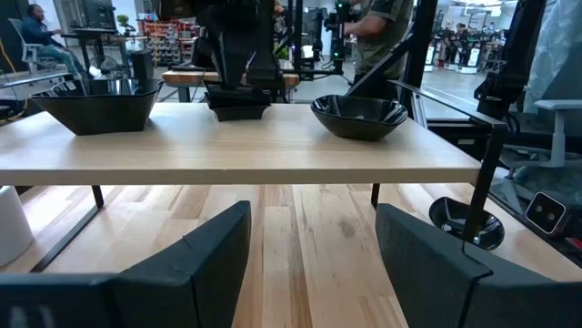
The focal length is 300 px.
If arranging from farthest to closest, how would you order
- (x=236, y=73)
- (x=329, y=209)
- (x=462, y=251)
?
(x=329, y=209)
(x=236, y=73)
(x=462, y=251)

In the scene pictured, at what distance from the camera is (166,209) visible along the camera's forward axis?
0.432 m

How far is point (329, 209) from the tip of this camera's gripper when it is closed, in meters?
0.337

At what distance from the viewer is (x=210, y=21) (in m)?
0.309

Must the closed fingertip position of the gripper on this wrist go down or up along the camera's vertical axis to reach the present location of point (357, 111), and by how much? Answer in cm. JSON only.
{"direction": "up", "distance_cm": 7.6}

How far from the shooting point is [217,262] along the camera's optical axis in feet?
0.225

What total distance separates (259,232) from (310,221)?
0.074 metres

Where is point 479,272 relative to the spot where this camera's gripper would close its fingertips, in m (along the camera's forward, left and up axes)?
(-0.049, -0.028, -0.003)

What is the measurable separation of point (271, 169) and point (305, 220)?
0.216m

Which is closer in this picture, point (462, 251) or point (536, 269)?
point (462, 251)

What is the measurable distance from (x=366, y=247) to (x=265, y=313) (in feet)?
0.499

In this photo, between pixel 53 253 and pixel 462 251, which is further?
pixel 53 253

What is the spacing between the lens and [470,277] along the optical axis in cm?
6.0

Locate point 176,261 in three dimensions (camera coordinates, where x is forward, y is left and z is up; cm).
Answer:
(6.1, 2.4, -2.0)

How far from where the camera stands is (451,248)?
7.2 centimetres

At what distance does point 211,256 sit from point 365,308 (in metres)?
0.264

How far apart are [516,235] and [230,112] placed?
1.265ft

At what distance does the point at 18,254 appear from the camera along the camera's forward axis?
0.338 metres

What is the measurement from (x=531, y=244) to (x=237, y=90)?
0.397 metres

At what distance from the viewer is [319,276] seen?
32.3 centimetres

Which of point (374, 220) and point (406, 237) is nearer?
point (406, 237)

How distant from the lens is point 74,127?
26.3cm

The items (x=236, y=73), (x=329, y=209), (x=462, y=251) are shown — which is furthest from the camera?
(x=329, y=209)

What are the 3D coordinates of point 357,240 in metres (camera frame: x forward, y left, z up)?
(0.378, -0.083, -0.094)

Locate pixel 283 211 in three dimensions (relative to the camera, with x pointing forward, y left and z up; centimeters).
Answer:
(43.3, 1.5, -6.6)

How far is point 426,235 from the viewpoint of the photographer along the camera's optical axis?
79 mm

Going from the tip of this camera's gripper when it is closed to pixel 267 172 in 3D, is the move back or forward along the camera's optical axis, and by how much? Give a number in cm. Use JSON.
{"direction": "forward", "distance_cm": 10.4}
